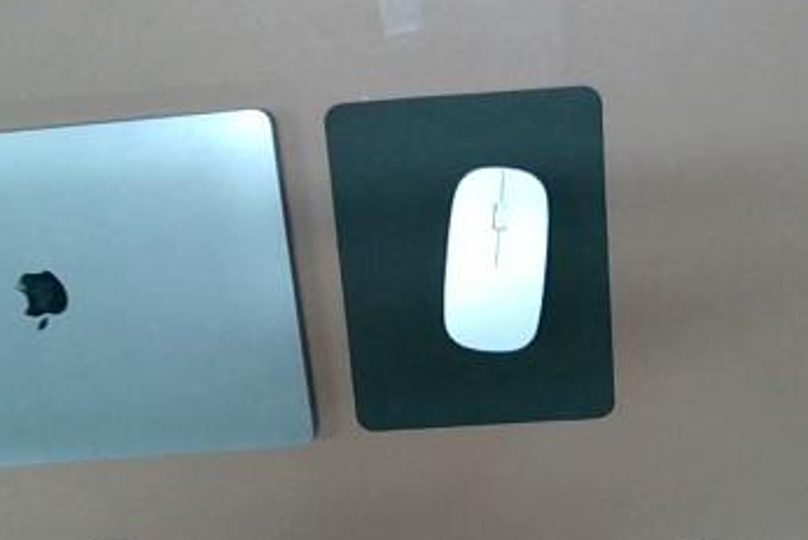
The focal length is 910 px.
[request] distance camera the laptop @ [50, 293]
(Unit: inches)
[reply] 21.7
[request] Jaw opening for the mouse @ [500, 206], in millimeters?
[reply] 60
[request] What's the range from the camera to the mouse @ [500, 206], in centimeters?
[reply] 53.7
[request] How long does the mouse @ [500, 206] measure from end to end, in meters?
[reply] 0.114
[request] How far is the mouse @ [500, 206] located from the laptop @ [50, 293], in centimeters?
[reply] 28.0
